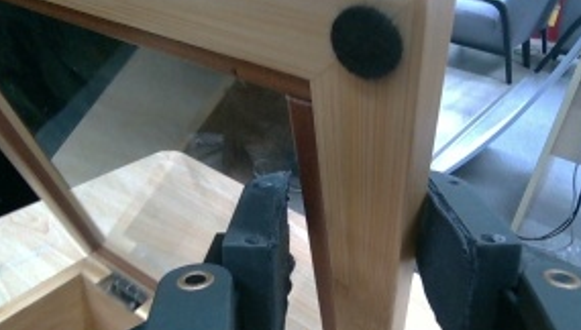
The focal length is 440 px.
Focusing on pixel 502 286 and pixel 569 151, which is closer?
pixel 502 286

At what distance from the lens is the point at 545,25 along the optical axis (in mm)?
2923

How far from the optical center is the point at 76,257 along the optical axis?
422 millimetres

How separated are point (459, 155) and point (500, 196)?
0.276m

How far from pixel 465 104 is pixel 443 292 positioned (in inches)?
106.68

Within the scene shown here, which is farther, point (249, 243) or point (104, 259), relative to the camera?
point (104, 259)

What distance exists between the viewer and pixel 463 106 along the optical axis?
2.526 m

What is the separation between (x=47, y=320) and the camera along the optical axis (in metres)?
0.293

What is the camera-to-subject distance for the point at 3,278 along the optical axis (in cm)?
39.5

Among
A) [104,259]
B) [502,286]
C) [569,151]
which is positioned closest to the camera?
[502,286]

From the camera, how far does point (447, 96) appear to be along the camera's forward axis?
266.0cm

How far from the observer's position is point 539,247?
1476 millimetres

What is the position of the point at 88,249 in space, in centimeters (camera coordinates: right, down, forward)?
(-14.2, 6.0, 32.0)

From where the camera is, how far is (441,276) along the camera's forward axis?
82 mm

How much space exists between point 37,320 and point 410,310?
0.286m

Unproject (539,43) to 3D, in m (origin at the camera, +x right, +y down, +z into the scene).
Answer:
(1.879, -0.916, 3.252)

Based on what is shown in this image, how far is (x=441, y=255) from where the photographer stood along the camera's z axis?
0.268 ft

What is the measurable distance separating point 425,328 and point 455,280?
326 mm

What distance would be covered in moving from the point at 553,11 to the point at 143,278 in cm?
335.7

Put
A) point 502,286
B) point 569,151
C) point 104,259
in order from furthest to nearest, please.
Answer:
1. point 569,151
2. point 104,259
3. point 502,286

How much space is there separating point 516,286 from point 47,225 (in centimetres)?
48.1

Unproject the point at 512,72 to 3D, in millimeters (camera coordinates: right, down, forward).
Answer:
(1581, -660, 3072)
